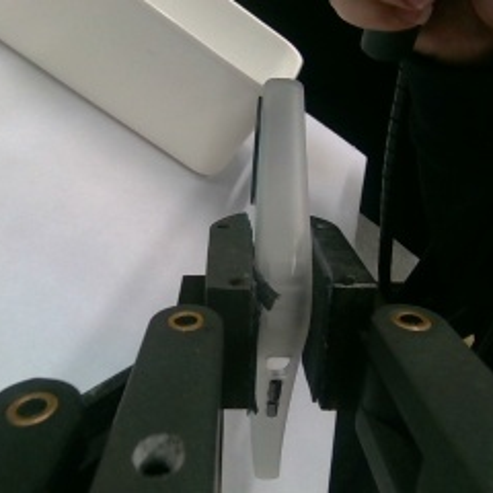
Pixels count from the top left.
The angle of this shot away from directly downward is 50 deg.
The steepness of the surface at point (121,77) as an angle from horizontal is 87 deg.
